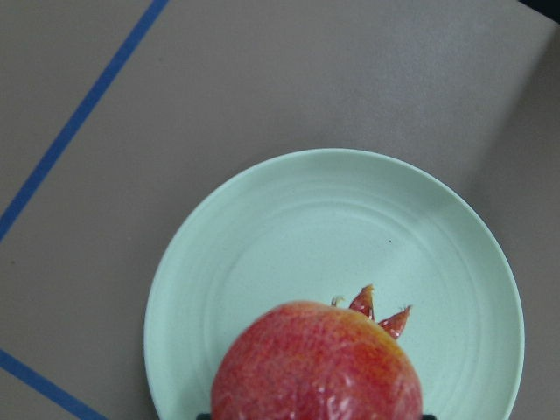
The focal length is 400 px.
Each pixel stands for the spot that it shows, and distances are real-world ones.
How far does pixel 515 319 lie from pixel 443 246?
5.9 centimetres

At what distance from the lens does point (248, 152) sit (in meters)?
0.280

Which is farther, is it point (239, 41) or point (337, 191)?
point (239, 41)

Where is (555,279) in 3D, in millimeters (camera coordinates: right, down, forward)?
(185, 48, 271)

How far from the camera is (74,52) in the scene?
28.9 centimetres

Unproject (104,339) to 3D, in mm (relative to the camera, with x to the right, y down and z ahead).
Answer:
(-118, 88, 272)

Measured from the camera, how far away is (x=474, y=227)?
0.253 meters

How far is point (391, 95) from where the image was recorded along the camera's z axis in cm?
28.4

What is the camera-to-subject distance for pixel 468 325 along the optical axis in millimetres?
257

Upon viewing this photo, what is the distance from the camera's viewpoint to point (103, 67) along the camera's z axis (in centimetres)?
28.7

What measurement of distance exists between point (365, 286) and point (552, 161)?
0.158 m

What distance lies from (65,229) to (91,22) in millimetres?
150

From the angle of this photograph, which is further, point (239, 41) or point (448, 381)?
point (239, 41)

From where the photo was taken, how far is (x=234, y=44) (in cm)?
28.8

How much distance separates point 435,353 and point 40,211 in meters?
0.282

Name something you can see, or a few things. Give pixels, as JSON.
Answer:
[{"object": "pomegranate", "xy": [317, 363]}]

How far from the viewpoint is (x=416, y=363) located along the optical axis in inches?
10.28
